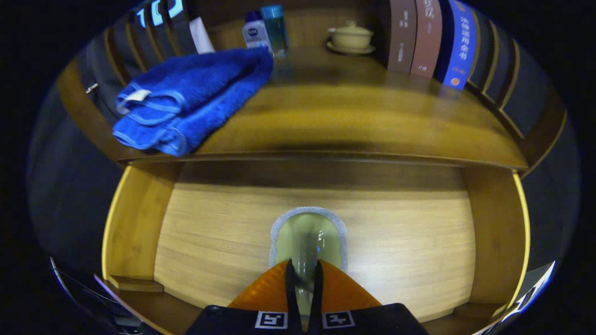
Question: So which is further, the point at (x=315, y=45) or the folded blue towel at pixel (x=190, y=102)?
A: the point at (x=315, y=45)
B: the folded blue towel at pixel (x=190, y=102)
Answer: A

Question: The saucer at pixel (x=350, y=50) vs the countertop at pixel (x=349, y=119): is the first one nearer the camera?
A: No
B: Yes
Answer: A

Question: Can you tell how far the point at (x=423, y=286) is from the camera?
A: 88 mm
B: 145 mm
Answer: B

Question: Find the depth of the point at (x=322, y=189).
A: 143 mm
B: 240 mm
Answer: B

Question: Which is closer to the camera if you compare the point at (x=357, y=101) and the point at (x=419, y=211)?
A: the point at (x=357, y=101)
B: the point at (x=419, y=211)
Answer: A

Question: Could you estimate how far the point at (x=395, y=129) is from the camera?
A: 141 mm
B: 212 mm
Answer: A

